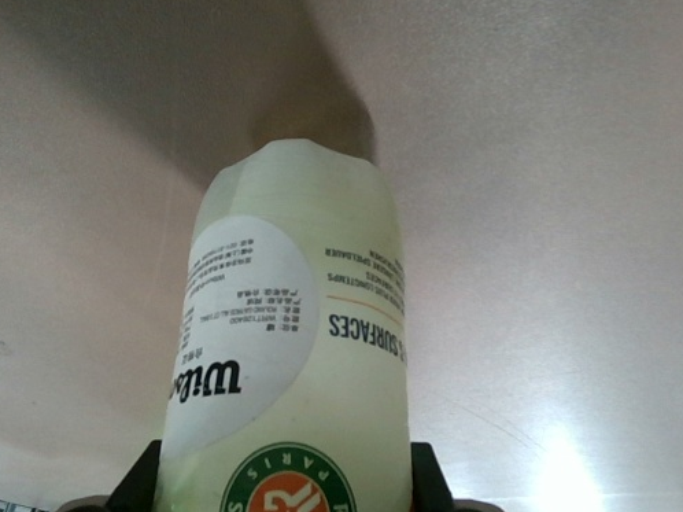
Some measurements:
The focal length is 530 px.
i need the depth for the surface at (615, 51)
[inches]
6.6 inches
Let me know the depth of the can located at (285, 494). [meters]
0.106 meters
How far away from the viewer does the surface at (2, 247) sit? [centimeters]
25.0 centimeters
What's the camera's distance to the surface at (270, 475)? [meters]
0.107 meters
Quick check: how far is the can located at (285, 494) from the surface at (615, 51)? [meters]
0.158 meters
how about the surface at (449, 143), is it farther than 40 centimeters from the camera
no
